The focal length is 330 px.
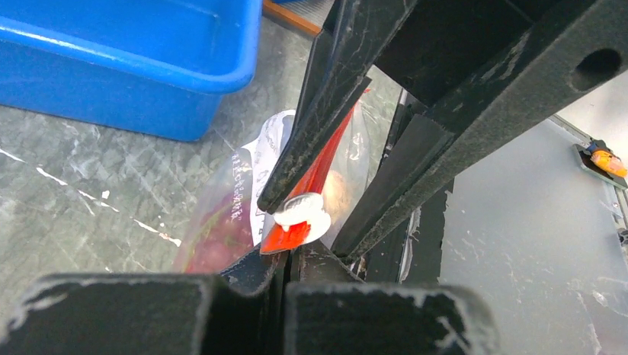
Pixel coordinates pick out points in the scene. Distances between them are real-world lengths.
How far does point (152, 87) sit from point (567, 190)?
2.431ft

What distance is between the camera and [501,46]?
0.10 metres

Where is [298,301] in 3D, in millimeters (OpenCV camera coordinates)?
(-2, 13, 33)

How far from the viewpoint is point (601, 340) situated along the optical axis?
467 millimetres

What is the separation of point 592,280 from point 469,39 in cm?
62.0

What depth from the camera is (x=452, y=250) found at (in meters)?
0.44

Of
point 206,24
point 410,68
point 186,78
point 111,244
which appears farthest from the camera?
point 206,24

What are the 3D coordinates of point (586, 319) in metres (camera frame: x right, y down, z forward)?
(0.398, 0.207, 0.477)

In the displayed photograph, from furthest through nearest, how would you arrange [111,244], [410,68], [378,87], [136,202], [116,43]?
[378,87] → [116,43] → [136,202] → [111,244] → [410,68]

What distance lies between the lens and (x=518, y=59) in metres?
0.08

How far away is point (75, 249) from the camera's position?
279mm

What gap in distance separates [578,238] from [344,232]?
666 mm

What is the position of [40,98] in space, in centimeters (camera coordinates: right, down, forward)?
(-25.5, -7.3, 30.1)

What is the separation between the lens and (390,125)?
0.54 meters

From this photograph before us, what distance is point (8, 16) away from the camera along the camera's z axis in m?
0.37

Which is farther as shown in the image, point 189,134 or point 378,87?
point 378,87

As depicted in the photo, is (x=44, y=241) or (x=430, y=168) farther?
(x=44, y=241)

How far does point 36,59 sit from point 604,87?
46.23 inches

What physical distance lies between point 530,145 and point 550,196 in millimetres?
122

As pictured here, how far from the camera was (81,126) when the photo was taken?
33.8 cm

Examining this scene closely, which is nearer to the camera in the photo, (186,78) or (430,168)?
(430,168)

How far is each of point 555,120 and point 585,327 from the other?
1.695 feet

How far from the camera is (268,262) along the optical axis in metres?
0.09
